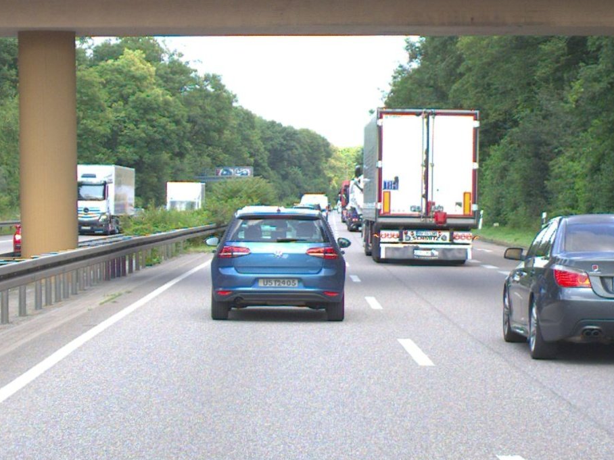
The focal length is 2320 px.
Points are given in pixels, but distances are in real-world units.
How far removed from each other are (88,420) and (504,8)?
28.5 meters

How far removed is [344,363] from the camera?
22.2 m

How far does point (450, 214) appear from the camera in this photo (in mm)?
57730

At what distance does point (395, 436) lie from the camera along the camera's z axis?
15291 millimetres

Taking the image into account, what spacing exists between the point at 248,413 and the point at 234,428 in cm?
117

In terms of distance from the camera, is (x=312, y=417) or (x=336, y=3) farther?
(x=336, y=3)

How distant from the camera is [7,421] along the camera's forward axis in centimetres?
1576

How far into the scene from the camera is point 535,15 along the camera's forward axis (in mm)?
43436

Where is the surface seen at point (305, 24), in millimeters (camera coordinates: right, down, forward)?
(-25, -3813, 43293)

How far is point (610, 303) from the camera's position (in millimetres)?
21212

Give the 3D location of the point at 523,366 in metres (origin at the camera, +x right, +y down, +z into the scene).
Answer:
(2.05, 1.29, 22.01)

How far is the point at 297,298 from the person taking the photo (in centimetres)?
2849

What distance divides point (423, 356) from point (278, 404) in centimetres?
584

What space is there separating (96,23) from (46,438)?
2882 centimetres

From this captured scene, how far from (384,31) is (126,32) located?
5058mm

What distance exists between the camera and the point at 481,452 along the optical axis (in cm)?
1451

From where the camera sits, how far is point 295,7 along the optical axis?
142 ft

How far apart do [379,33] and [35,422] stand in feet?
102

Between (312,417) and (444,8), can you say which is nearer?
(312,417)

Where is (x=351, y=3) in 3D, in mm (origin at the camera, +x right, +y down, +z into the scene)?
(826, -4213, 43247)
